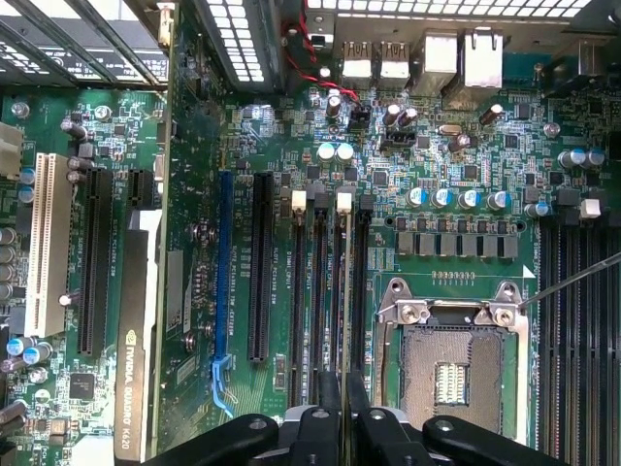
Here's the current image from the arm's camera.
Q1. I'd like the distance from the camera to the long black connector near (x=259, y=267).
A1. 18.9 cm

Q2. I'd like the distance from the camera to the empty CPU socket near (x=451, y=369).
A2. 18.6 cm

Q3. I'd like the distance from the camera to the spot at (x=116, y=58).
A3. 16.7 cm

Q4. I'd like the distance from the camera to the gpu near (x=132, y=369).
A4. 11.8 cm

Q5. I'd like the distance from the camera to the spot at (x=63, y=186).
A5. 18.3 cm

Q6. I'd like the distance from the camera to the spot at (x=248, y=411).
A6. 18.7 cm

